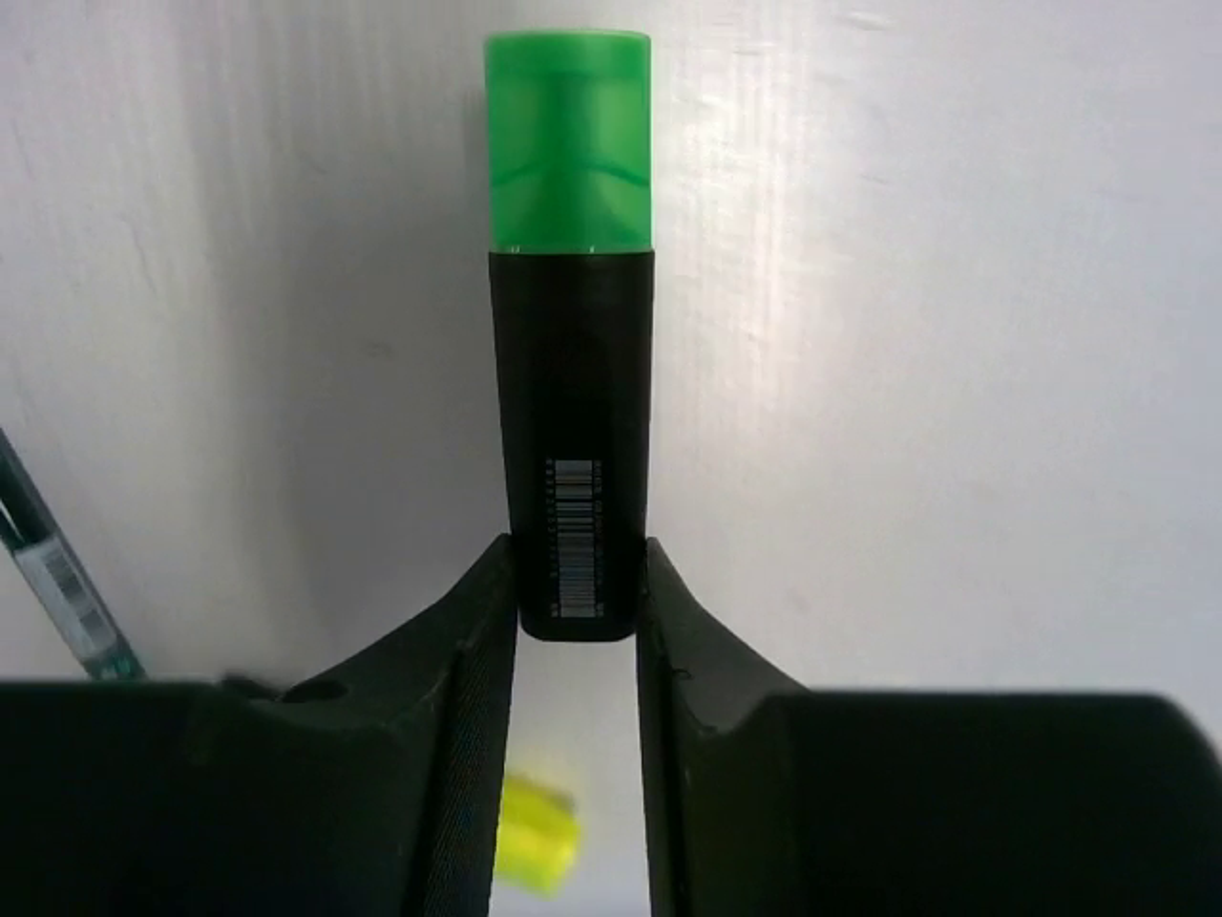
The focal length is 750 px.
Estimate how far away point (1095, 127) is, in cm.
16.0
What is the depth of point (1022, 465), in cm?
18.9
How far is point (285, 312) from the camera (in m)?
0.166
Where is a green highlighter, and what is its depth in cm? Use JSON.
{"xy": [569, 262], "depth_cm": 10.7}
